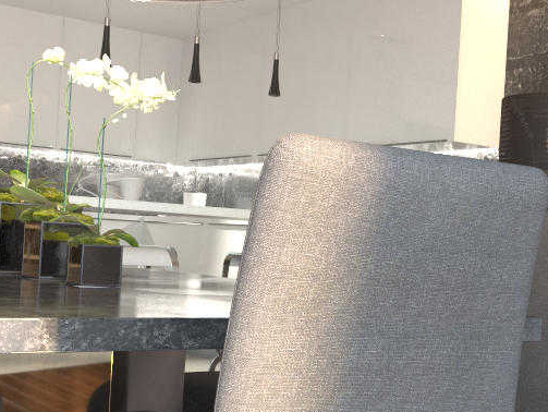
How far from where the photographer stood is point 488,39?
17.5 feet

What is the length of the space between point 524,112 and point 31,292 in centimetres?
323

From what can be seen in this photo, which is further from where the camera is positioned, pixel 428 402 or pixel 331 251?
pixel 428 402

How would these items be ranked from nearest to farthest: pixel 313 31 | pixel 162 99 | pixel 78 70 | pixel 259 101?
pixel 162 99 < pixel 78 70 < pixel 313 31 < pixel 259 101

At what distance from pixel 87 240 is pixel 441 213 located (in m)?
0.96

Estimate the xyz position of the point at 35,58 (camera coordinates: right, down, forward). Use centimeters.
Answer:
(-176, -111, 790)

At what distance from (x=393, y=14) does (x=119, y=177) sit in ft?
6.75

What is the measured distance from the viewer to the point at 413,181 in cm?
98

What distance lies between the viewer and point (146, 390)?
1.59 m

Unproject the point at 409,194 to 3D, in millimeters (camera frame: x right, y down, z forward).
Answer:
(136, -12, 976)

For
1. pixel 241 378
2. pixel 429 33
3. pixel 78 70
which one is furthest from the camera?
pixel 429 33

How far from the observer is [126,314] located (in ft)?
4.09

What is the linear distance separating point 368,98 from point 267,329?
16.9 ft

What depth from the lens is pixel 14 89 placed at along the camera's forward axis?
7830mm

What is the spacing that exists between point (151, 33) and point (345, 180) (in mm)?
7564

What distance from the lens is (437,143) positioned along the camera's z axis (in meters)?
5.39

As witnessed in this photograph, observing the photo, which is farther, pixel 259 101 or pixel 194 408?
pixel 259 101

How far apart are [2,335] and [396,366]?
0.44 metres

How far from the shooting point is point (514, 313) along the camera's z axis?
3.58ft

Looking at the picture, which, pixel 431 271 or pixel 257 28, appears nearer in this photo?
pixel 431 271

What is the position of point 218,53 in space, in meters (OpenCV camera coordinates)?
(-0.41, -1.19, 7.86)

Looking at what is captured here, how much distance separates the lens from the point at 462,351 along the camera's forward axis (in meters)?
1.06

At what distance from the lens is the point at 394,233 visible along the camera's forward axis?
3.21ft
